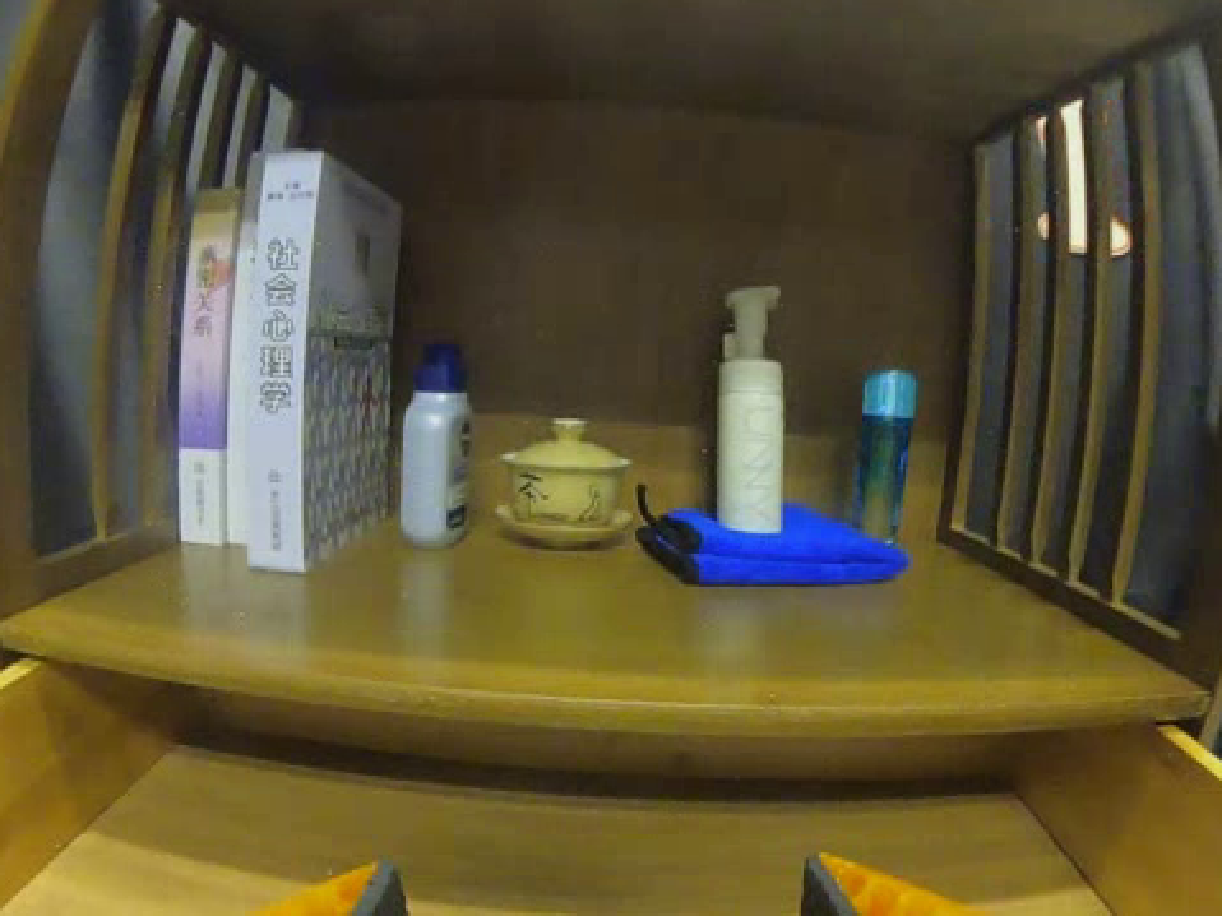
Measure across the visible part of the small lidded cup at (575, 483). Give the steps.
True size ≈ 7.7 cm
Edges: (508, 483), (633, 483)
Size in pixels = 633 − 508 = 125 px
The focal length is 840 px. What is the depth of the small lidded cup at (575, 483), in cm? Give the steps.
Distance = focal length × true size / size in pixels = 840 × 7.7 / 125 = 51.7 cm
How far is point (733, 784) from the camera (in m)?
0.417
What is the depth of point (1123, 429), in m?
0.374
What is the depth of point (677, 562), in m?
0.466
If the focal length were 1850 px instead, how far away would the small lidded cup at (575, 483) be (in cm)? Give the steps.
Distance = focal length × true size / size in pixels = 1850 × 7.7 / 125 = 114.0 cm
